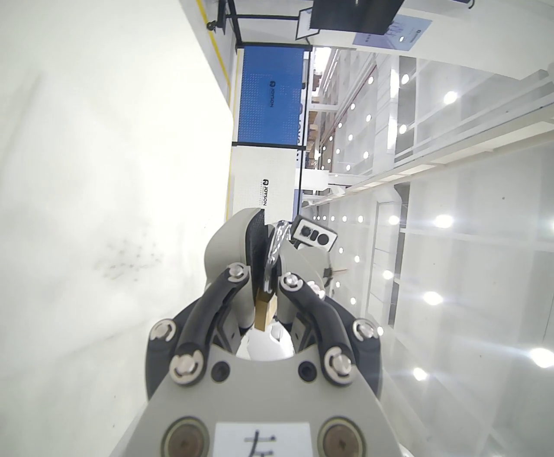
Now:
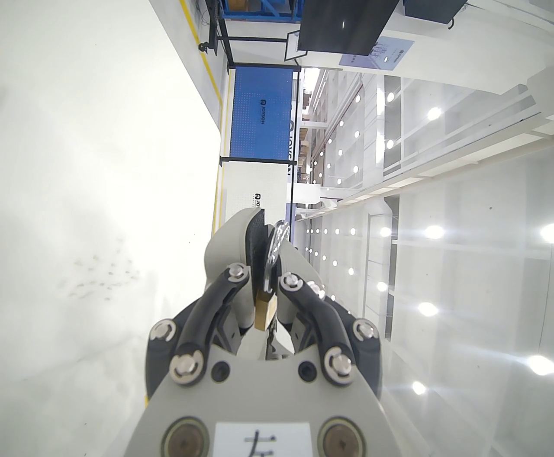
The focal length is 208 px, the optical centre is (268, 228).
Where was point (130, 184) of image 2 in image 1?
[155, 169]
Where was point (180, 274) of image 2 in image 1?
[197, 257]
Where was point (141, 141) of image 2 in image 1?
[163, 125]
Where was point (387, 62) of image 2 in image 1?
[403, 42]
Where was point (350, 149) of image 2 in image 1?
[361, 133]
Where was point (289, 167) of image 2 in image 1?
[297, 152]
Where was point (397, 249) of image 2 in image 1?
[405, 237]
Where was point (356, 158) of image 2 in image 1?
[367, 143]
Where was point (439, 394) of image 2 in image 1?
[440, 381]
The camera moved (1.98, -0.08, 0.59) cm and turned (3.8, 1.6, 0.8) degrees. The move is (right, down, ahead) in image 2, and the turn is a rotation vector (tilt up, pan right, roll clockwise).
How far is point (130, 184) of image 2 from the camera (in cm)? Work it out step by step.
Same point in image 1: (155, 169)
Lens distortion: small
Without the rotation = (155, 169) rotated by (-3.8, -1.6, -0.8) degrees = (149, 184)
Disparity in x = 149 - 130 = 19 px
Pixels from centre = 149 - 268 = -119 px
Depth = (focal length * move right - pixels from centre * move ahead) / disparity = (208 * 1.98 - (-119) * 0.59) / 19 = (411.84 - (-70.21)) / 19 = 482.05 / 19 = 25.4 cm
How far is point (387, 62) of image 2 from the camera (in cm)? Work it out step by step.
Same point in image 1: (403, 42)
Lens distortion: too large to triangulate
Depth by eye: about 284.6 cm
